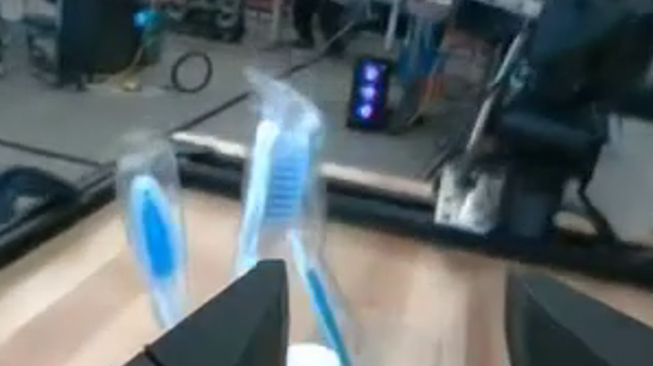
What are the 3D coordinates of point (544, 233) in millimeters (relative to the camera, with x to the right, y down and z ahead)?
(201, 46, 654)

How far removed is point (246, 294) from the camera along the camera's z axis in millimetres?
94

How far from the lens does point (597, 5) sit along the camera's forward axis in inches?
17.65

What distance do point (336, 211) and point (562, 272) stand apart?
221 millimetres

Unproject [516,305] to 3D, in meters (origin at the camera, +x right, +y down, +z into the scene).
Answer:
(0.026, 0.017, 0.099)

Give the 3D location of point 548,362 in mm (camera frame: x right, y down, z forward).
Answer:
(28, 22, 88)

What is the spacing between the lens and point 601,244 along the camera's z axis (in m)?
0.678

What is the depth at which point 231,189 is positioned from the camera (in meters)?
0.717

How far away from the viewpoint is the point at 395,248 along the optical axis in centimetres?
67.2

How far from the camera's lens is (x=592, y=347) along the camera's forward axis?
77 mm

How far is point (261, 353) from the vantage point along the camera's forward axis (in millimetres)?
85

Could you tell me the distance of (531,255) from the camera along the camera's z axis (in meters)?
0.653

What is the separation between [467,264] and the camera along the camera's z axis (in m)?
0.660
